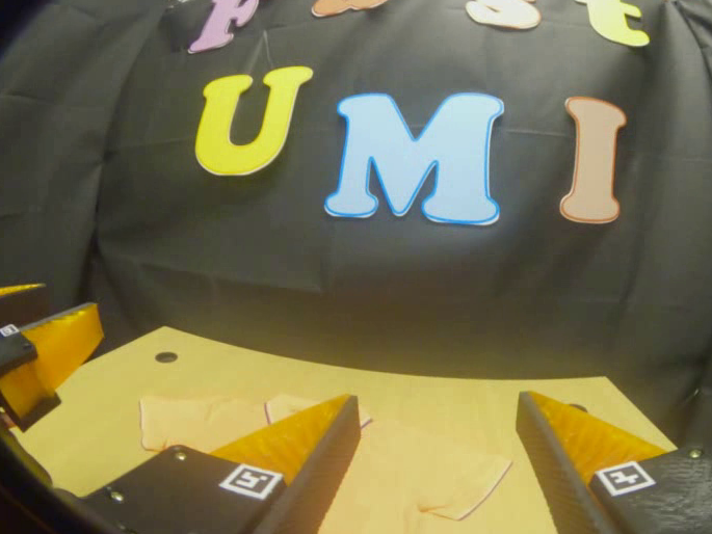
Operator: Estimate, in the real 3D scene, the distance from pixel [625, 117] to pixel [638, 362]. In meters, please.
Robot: ~0.657m
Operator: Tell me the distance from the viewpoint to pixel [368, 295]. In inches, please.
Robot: ~26.3in
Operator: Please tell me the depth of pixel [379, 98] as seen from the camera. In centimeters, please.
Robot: ~62.3cm
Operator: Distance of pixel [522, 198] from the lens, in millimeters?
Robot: ~577mm
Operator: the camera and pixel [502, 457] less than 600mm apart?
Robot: yes
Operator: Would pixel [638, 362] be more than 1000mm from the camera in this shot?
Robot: no
